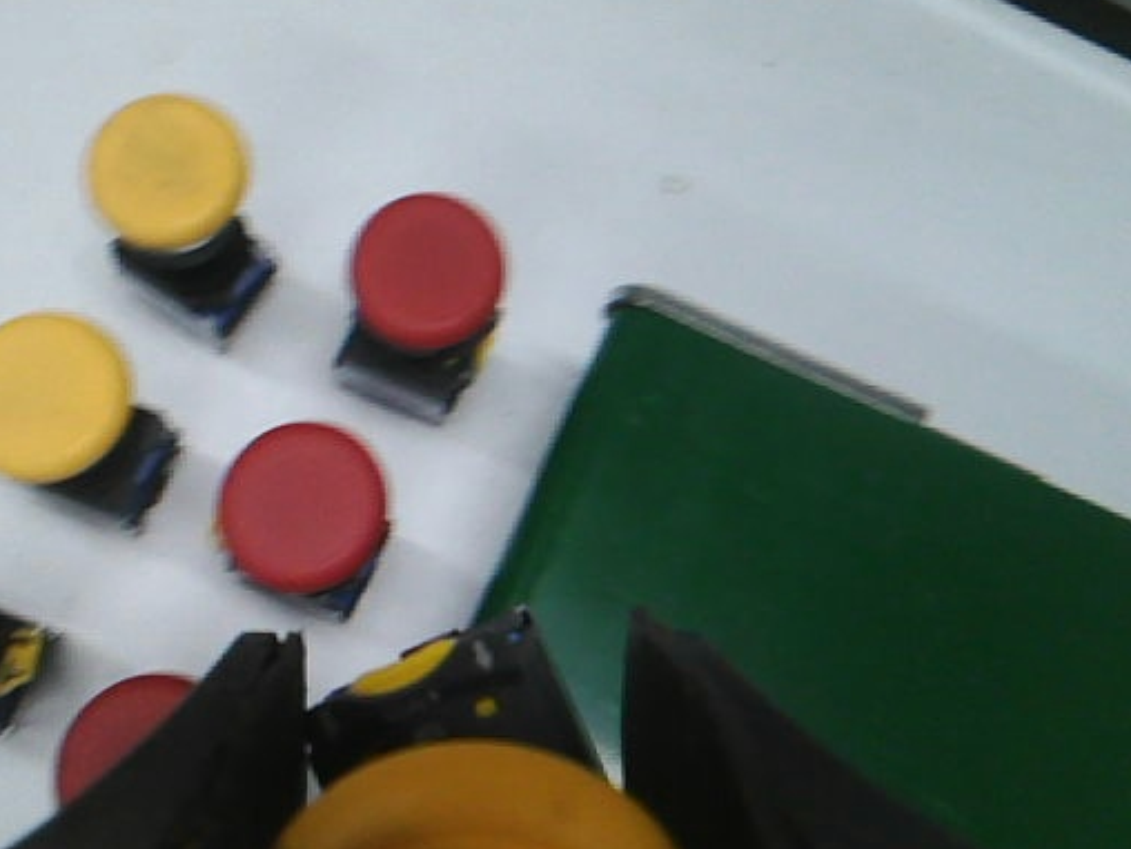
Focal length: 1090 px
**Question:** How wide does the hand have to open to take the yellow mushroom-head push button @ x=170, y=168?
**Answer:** I'd put it at 29 millimetres.

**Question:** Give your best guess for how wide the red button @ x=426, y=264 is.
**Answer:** Maybe 35 millimetres.

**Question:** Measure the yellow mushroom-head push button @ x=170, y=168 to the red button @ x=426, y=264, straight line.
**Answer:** I'd say 64 millimetres.

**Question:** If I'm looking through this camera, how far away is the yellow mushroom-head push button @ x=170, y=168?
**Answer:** It's 258 millimetres away.

